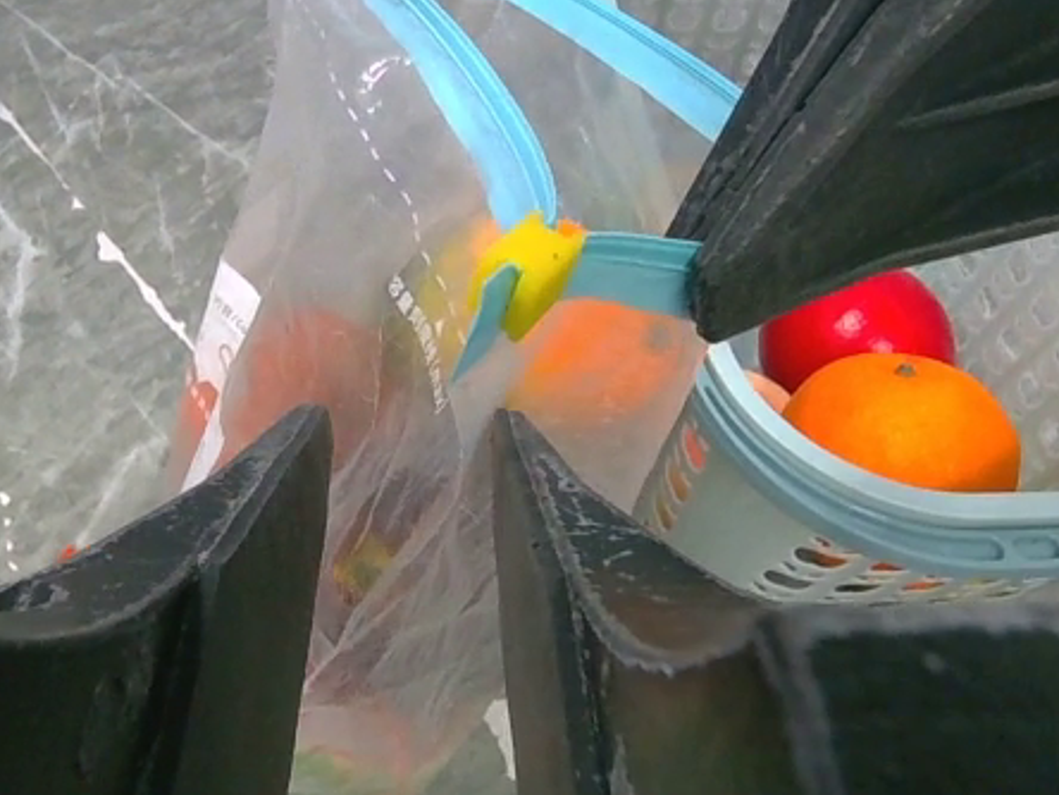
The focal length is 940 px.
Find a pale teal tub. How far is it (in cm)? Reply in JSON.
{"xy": [926, 519], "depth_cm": 21.7}
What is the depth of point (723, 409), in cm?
23.6
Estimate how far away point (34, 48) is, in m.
0.546
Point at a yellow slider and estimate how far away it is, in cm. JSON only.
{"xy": [525, 270], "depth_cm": 11.7}
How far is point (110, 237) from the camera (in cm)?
46.7
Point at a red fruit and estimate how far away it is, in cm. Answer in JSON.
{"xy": [855, 321], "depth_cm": 38.2}
